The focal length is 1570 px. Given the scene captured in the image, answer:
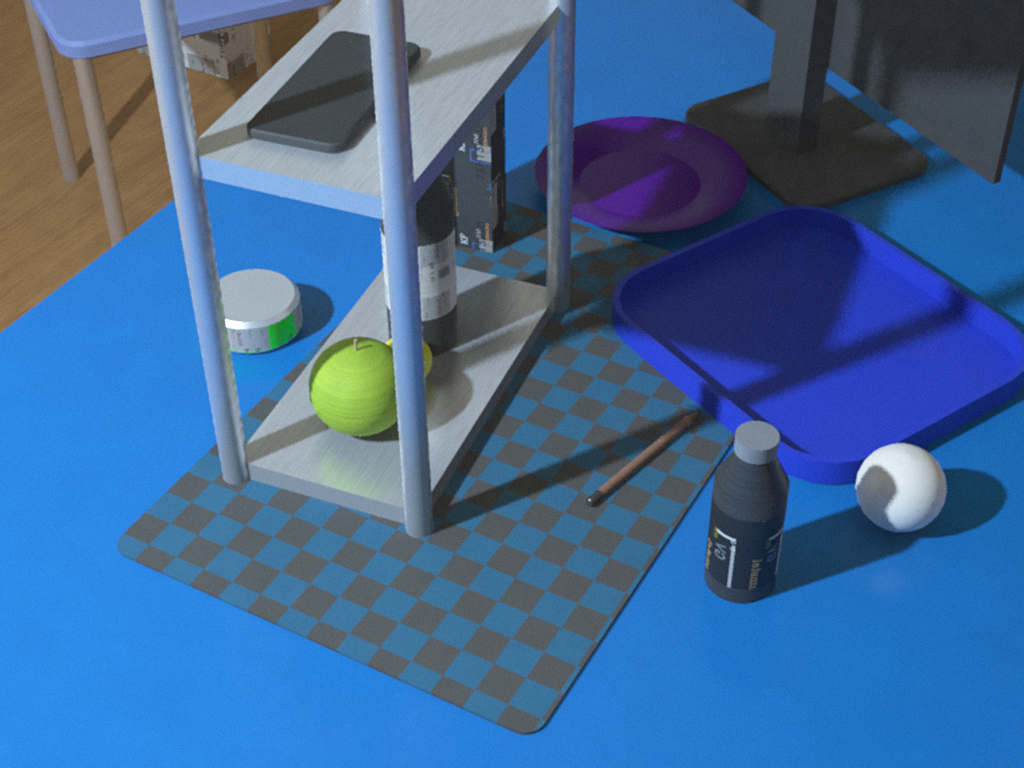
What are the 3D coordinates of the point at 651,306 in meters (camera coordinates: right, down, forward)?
(0.125, -0.069, 1.407)

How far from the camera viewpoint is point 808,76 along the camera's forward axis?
1532mm

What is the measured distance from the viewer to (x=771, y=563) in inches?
44.41

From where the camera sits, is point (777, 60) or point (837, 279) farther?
point (777, 60)

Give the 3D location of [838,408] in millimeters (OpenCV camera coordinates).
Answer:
(270, 20, 1300)

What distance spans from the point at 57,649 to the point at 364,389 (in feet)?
0.963

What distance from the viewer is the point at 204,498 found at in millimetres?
1229

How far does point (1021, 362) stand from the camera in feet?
4.306

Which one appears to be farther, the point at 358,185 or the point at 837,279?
the point at 837,279

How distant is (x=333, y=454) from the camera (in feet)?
4.074

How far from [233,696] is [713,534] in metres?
0.355

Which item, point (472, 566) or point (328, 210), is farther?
point (328, 210)

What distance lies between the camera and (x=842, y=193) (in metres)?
1.536

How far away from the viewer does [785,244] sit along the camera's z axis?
147.8cm

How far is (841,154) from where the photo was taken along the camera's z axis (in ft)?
5.215

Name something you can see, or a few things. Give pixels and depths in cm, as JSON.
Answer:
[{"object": "tray", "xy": [819, 338], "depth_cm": 137.1}, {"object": "bottle", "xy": [747, 517], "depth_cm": 108.9}]

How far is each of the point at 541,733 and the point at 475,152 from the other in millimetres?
568

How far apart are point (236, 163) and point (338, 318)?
14.69 inches
